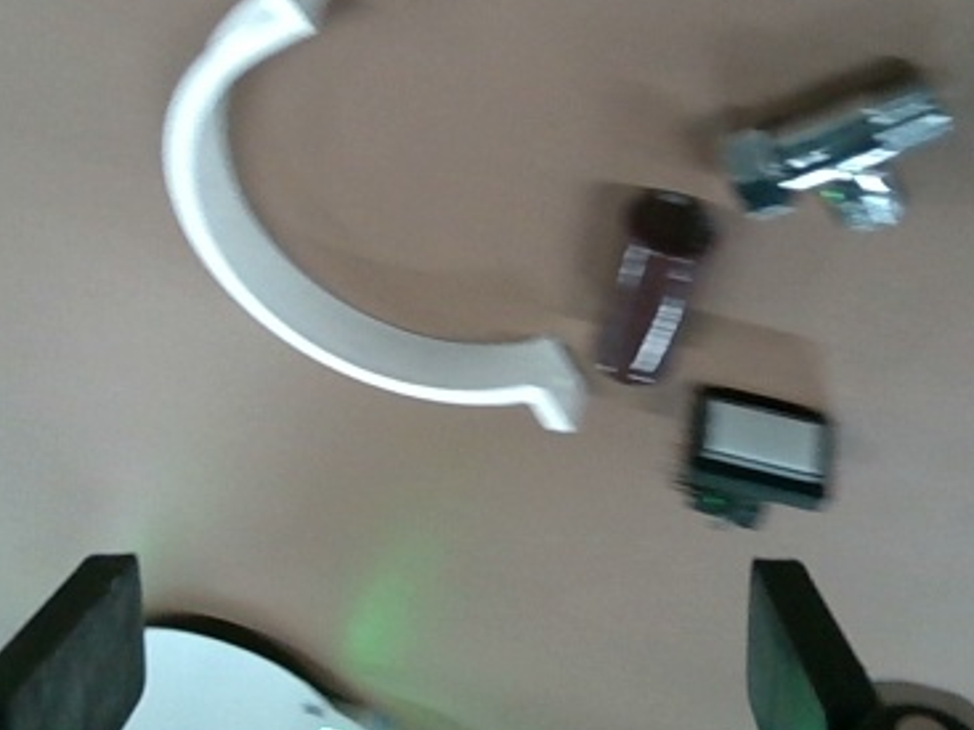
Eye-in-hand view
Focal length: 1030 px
Q1. left or right of the jaws: the white curved clip
A1. Confirmed: right.

Q2. gripper pushed 42 cm where it points... still short of the white curved clip?
A2. No

